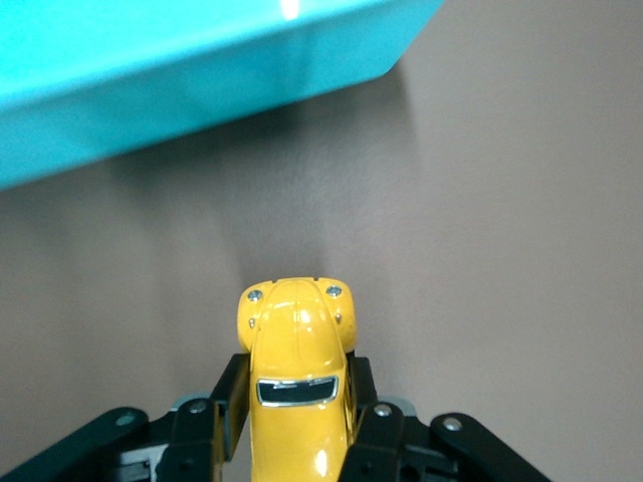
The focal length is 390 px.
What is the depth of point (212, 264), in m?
0.221
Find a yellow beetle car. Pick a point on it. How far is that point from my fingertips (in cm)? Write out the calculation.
Where the fingertips would meet: pixel (300, 392), depth ≈ 16.4 cm
Yellow beetle car: pixel (295, 321), depth ≈ 14.6 cm
Ahead = object depth − fingertip depth = 14.6 − 16.4 = -1.8 cm
Right of the fingertips ≈ 0.0 cm
Down from the fingertips ≈ -3.4 cm
Total distance = √(ahead² + right² + down²) = √((-1.8)² + 0.0² + (-3.4)²) = 3.8 cm
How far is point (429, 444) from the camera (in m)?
0.109
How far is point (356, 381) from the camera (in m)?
0.140
